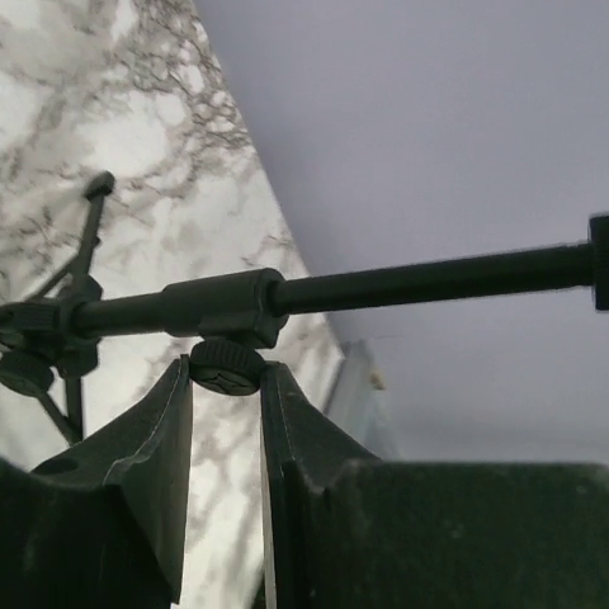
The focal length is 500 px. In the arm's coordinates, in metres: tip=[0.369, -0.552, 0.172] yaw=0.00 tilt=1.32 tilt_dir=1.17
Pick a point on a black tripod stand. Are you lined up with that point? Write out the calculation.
Black tripod stand: at (227, 306)
Where the gripper would land if lowered straight down: (56, 385)
Offset right in the image ≈ -0.012 m, after correcting for the viewing angle (in raw pixels, the point is right of the landing spot)
Offset up in the image ≈ 0.018 m
Image right, in the arm's axes = (cos(yaw), sin(yaw)) = (cos(0.00), sin(0.00)) = (1.000, 0.000)
Image up, in the arm's axes = (-sin(yaw), cos(yaw)) = (0.000, 1.000)
Move = offset right × image right + offset up × image up = -0.012 × (1.000, 0.000) + 0.018 × (0.000, 1.000) = (-0.012, 0.018) m
New position = tip + move = (0.369, -0.552) + (-0.012, 0.018) = (0.357, -0.534) m
Length of the move = √((-0.012)² + 0.018²) = 0.022 m
Lined up (within 0.02 m)? 0.022 ≥ 0.02, so no
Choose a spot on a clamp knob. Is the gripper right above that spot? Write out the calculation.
Clamp knob: at (227, 363)
Where the gripper would land if lowered straight down: (56, 385)
Offset right in the image ≈ -0.016 m, after correcting for the viewing angle (in raw pixels, the point is right of the landing spot)
Offset up in the image ≈ 0.001 m
Image right, in the arm's axes = (cos(yaw), sin(yaw)) = (cos(0.00), sin(0.00)) = (1.000, 0.000)
Image up, in the arm's axes = (-sin(yaw), cos(yaw)) = (0.000, 1.000)
Move = offset right × image right + offset up × image up = -0.016 × (1.000, 0.000) + 0.001 × (0.000, 1.000) = (-0.016, 0.001) m
New position = tip + move = (0.369, -0.552) + (-0.016, 0.001) = (0.353, -0.551) m
Length of the move = √((-0.016)² + 0.001²) = 0.016 m
Lined up (within 0.02 m)? 0.016 < 0.02, so yes
